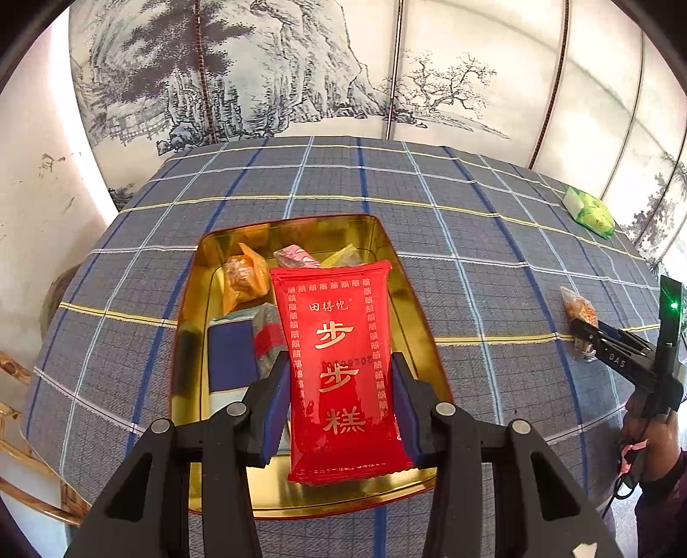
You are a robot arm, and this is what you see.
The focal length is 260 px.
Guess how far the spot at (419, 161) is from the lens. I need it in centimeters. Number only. 46.9
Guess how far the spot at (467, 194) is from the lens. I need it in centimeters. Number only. 39.7
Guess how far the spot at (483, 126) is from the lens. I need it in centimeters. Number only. 57.8
